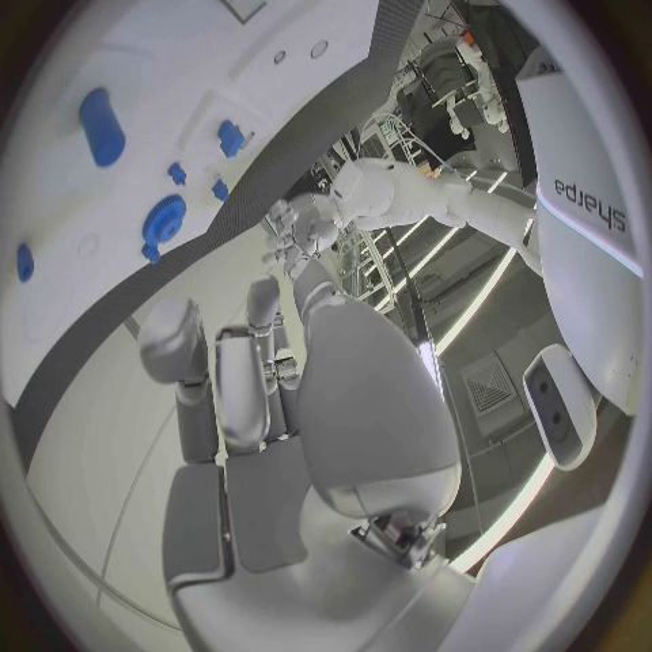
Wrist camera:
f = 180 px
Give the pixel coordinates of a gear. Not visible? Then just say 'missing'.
[163, 219]
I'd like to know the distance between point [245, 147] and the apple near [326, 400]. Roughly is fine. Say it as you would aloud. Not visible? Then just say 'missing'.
missing
